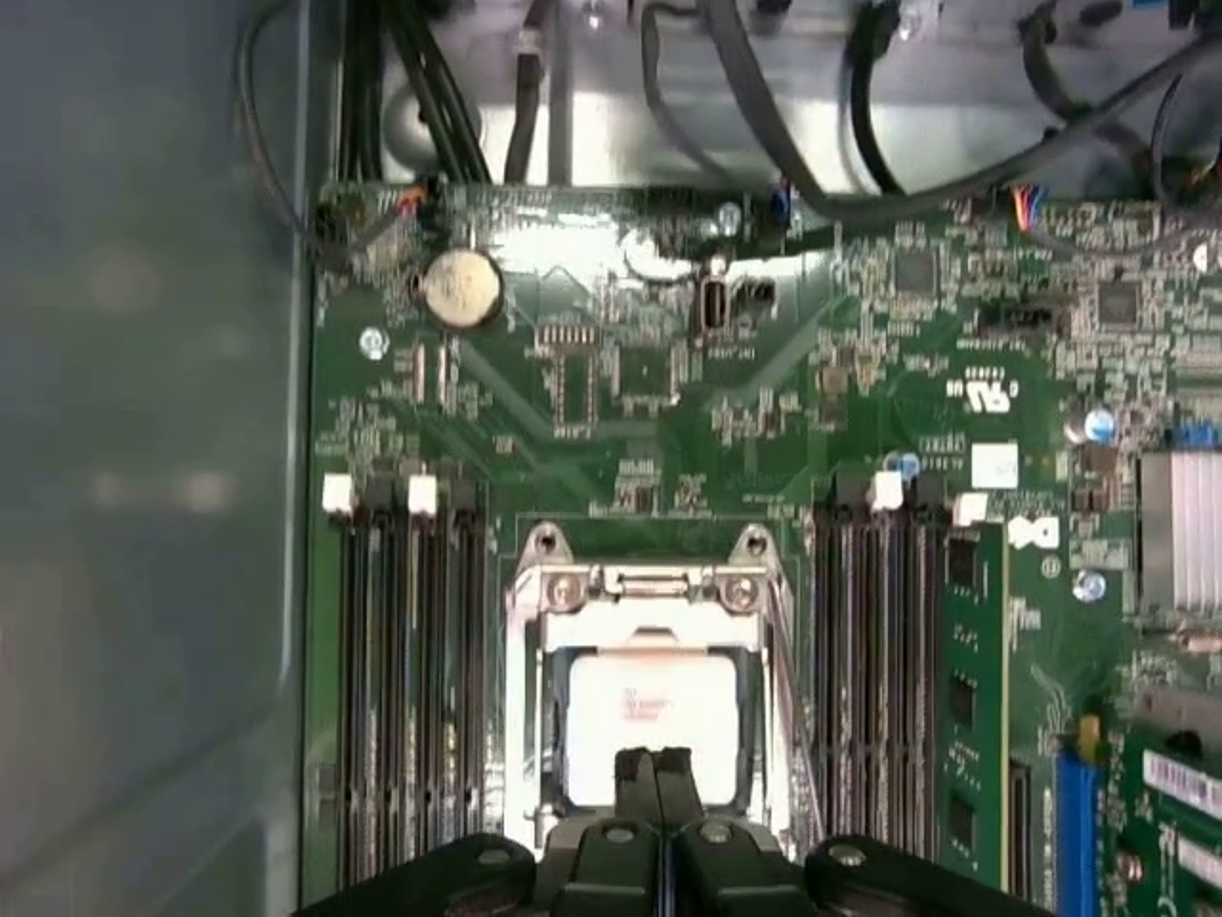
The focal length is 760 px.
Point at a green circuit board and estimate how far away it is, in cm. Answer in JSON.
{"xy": [642, 409], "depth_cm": 20.4}
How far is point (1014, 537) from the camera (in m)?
0.207
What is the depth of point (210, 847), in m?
0.155
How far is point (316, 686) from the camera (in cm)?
19.6
